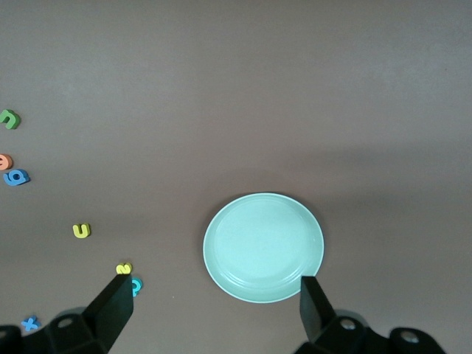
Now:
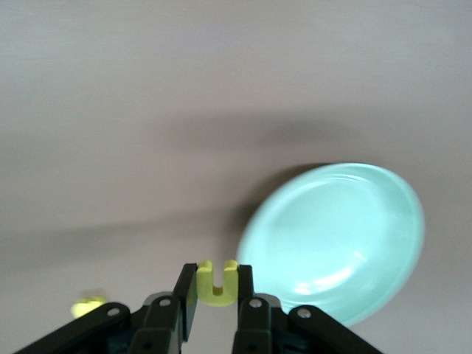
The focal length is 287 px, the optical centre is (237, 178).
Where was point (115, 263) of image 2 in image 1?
[138, 244]
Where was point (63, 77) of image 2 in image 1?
[116, 147]
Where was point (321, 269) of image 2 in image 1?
[261, 260]
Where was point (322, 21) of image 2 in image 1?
[246, 114]
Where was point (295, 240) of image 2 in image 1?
[241, 239]
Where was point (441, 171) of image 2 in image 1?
[343, 199]
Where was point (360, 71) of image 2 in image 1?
[273, 139]
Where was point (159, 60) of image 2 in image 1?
[161, 138]
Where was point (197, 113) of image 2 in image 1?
[180, 164]
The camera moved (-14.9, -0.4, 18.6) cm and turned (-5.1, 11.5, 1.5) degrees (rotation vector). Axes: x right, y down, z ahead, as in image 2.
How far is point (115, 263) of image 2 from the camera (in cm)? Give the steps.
Same point in image 1: (138, 244)
Lens distortion: small
Corrected for the turn = (138, 244) rotated by (5.1, -11.5, -1.5) degrees = (72, 226)
Parallax in x = 72 - 115 = -43 px
Pixels from centre = 72 - 237 = -165 px
Depth = (focal length × move right - pixels from centre × move ahead) / parallax = (287 × (-14.9) - (-165) × 18.6) / (-43) = (-4276.3 - (-3069)) / (-43) = -1207.3 / (-43) = 28.1 cm
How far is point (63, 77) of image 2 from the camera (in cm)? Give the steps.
Same point in image 1: (116, 147)
Lens distortion: small
Corrected for the turn = (116, 147) rotated by (5.1, -11.5, -1.5) degrees = (37, 120)
Parallax in y = 120 - 77 = 43 px
Pixels from centre = 120 - 178 = -58 px
Depth = (focal length × move down - pixels from centre × move ahead) / parallax = (287 × (-0.4) - (-58) × 18.6) / 43 = (-114.8 - (-1078.8)) / 43 = 964 / 43 = 22.4 cm
